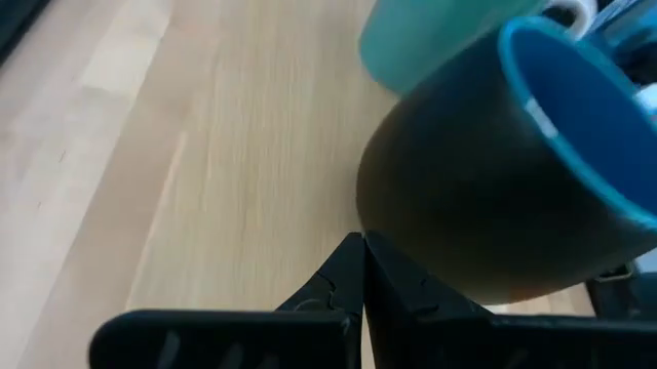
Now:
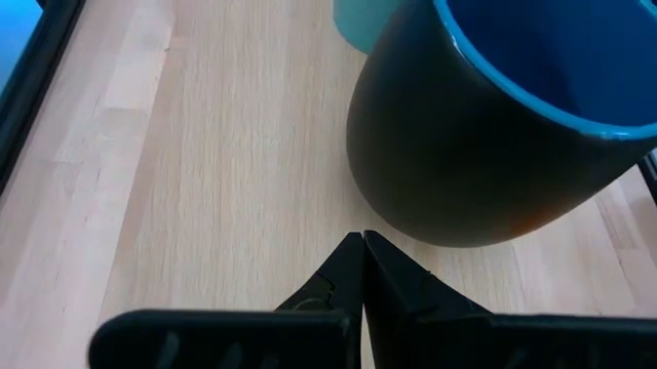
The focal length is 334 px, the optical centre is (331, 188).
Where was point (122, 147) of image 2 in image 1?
[96, 131]
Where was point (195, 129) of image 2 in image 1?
[181, 127]
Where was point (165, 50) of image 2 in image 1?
[159, 40]
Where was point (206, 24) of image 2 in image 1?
[205, 25]
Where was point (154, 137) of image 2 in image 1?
[134, 127]
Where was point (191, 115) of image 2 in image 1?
[178, 112]
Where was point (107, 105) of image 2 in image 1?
[84, 82]
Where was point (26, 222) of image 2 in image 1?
out of view
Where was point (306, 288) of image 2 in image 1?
on the gripper
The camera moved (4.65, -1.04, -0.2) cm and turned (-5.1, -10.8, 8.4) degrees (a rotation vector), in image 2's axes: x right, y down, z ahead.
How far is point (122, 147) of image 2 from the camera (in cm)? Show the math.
In image 1: (96, 131)
Lens distortion: small
Without the rotation = (96, 131) rotated by (5.1, 10.8, -8.4) degrees = (170, 135)
Shift in x = 170 - 122 = 48 px
Pixels from centre = 170 - 331 = -161 px
Depth = (focal length * move right - pixels from centre * move ahead) / shift = (334 * 4.65 - (-161) * (-0.2)) / 48 = (1553.1 - 32.2) / 48 = 1520.9 / 48 = 31.7 cm
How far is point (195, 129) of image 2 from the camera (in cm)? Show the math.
In image 1: (181, 127)
Lens distortion: small
Without the rotation = (181, 127) rotated by (5.1, 10.8, -8.4) degrees = (241, 118)
Shift in x = 241 - 195 = 46 px
Pixels from centre = 241 - 331 = -90 px
Depth = (focal length * move right - pixels from centre * move ahead) / shift = (334 * 4.65 - (-90) * (-0.2)) / 46 = (1553.1 - 18) / 46 = 1535.1 / 46 = 33.4 cm
